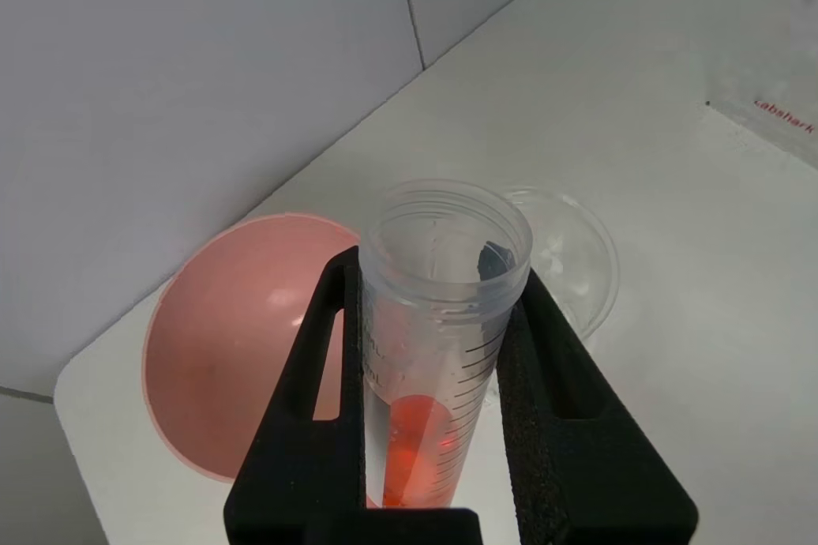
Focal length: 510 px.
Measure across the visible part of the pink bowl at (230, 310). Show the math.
Real size ≈ 14.1 cm
Edges: (168, 444), (288, 213)
Size in pixels = √((288 - 168)² + (444 - 213)²) = 260 px
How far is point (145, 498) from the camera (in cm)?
34.1
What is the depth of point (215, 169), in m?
0.35
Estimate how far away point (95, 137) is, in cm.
28.6
